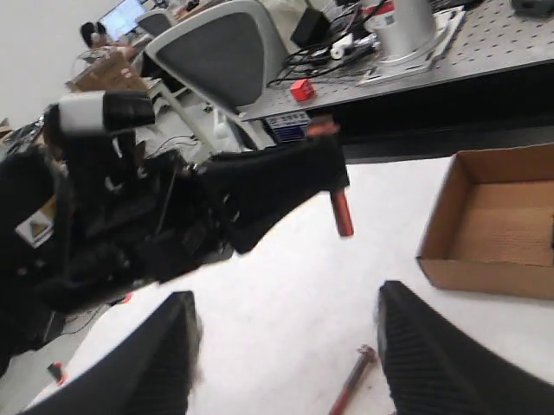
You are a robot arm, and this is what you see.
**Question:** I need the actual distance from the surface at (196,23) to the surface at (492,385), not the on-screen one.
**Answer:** 120.6 centimeters

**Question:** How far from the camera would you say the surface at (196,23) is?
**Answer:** 114.4 centimeters

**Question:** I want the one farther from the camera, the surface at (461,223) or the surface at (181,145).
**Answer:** the surface at (181,145)

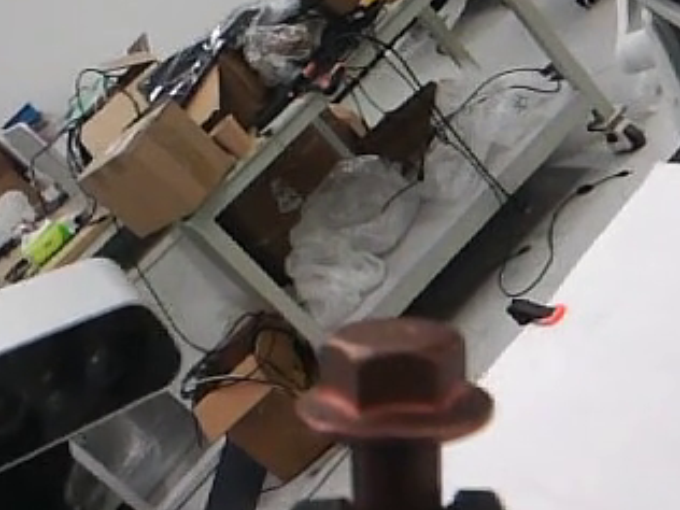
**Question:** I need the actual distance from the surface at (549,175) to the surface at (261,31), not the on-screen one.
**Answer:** 78.7 centimeters

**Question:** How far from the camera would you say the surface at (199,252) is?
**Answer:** 235.2 centimeters

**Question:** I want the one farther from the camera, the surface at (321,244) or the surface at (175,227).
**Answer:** the surface at (321,244)

